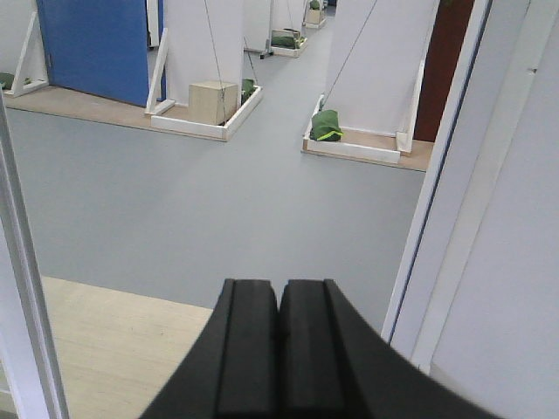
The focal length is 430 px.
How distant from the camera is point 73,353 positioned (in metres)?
1.28

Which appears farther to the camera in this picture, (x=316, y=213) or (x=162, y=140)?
(x=162, y=140)

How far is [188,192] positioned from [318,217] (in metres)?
0.67

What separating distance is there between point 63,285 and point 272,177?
1.22 meters

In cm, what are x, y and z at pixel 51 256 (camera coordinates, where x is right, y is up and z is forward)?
(-85.9, -23.9, 167.7)

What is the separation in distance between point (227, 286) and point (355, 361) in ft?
0.13

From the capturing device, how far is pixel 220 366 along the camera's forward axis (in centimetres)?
7.7

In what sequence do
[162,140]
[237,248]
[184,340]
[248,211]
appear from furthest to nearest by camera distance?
[162,140] > [248,211] > [237,248] > [184,340]

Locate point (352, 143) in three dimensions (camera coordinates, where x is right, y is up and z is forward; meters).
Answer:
(0.519, 0.346, 2.961)

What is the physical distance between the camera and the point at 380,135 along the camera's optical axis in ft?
10.31

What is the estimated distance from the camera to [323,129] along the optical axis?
108.24 inches

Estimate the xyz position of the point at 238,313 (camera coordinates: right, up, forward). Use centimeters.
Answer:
(-0.8, -2.6, 9.3)

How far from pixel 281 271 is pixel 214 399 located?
1.65 metres

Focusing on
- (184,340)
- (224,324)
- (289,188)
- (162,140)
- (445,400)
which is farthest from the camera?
(162,140)

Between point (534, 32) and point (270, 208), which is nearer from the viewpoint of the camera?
point (534, 32)

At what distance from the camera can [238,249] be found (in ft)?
5.92

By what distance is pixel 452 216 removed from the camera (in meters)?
0.51

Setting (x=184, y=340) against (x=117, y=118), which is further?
(x=117, y=118)

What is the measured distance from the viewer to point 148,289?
1.55m

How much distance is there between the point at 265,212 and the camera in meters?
2.08

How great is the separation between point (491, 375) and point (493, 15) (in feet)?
1.59

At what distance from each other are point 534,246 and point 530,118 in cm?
16.2

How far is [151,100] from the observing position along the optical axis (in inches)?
121.24
